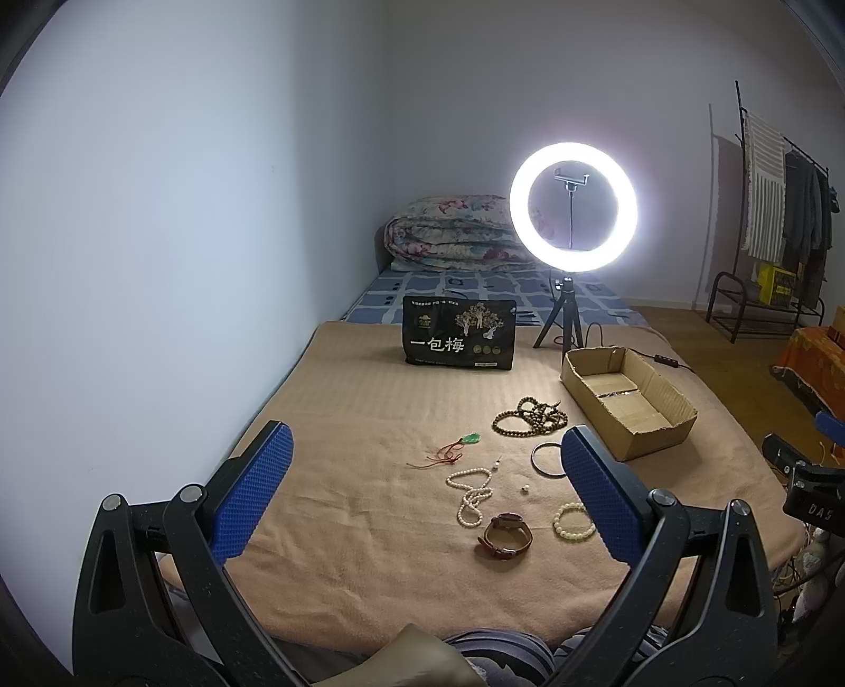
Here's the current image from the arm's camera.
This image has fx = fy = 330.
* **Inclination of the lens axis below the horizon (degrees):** 27
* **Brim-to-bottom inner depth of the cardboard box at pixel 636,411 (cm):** 5.9
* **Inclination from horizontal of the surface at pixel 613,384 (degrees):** 1
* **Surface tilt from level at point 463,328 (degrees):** 77
